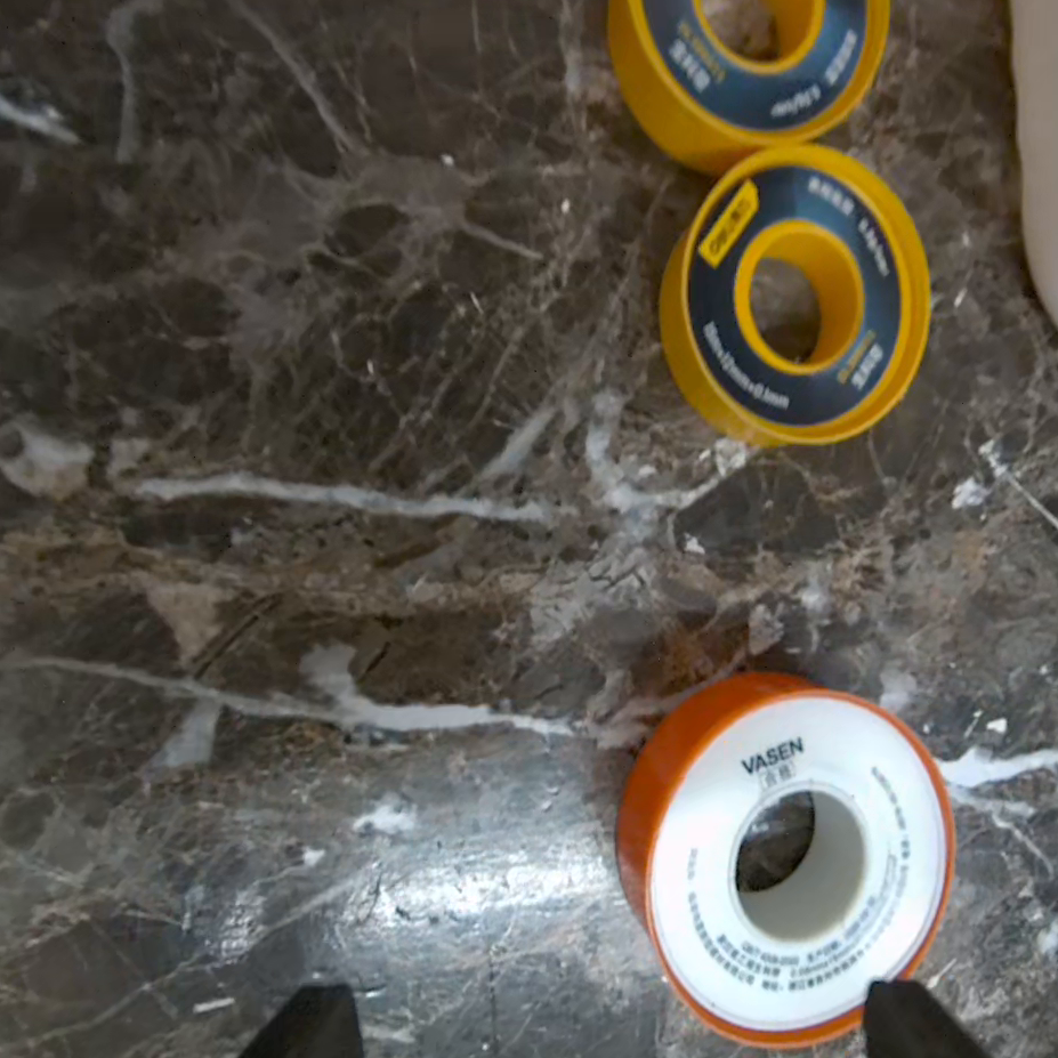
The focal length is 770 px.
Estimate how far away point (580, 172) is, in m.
0.16
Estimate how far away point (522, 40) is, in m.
0.16
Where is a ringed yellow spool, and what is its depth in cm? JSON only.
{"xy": [800, 207], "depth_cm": 15.8}
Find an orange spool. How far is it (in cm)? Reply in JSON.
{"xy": [777, 953], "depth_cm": 16.3}
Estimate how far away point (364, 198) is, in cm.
15.3
